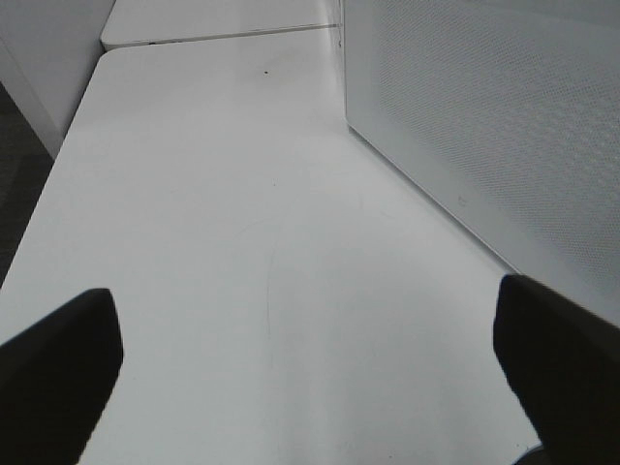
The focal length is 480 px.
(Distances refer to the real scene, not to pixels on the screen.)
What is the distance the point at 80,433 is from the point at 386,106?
0.402 meters

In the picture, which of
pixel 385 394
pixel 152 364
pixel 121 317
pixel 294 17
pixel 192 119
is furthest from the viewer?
pixel 294 17

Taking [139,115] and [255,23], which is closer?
[139,115]

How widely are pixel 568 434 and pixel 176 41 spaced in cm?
73.2

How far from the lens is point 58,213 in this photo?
19.71 inches

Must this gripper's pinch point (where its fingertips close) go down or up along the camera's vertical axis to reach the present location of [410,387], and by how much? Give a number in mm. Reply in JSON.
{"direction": "down", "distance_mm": 96}

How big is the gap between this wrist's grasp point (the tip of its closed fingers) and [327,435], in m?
0.246

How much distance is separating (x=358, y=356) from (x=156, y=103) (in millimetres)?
421

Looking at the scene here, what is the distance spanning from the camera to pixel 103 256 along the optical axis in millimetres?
458

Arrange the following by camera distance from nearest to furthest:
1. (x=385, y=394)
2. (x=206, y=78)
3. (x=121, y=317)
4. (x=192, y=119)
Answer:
(x=385, y=394), (x=121, y=317), (x=192, y=119), (x=206, y=78)

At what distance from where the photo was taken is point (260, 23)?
723mm

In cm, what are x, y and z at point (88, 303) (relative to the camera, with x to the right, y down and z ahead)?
(-4.9, 2.0, 10.7)

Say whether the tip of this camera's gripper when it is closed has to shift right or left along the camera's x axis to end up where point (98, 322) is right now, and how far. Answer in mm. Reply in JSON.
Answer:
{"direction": "left", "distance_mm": 48}

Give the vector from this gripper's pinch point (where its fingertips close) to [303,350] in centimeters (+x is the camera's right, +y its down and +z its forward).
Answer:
(-0.4, 7.7, 25.6)

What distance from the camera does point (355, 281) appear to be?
413mm

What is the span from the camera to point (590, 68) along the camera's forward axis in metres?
0.262

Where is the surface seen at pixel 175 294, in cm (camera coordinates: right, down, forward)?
(-11.6, 7.4, 42.1)

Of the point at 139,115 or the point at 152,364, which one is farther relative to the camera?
the point at 139,115

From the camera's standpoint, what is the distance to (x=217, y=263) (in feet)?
1.441

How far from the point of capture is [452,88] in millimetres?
365

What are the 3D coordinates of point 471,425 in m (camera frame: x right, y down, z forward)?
(0.111, 0.146, 0.329)

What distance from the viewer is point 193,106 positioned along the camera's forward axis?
604 millimetres

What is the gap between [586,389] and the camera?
8.8 centimetres

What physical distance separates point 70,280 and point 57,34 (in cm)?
34.1

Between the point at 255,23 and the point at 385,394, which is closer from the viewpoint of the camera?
the point at 385,394

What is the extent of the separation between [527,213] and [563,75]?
0.112 metres

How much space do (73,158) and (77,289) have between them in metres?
0.191
